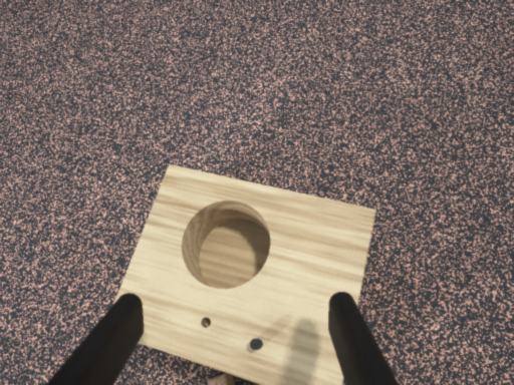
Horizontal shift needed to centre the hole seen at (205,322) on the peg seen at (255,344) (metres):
0.024
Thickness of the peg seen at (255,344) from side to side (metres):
0.004
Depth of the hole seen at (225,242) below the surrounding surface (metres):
0.031
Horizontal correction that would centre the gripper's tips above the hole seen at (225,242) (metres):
0.037
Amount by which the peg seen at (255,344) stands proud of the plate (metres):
0.007
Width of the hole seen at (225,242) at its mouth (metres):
0.042
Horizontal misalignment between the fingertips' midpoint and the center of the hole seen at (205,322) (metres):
0.020
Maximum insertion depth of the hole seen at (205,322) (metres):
0.008
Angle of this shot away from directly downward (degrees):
23
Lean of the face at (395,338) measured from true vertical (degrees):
90
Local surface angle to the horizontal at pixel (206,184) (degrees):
0
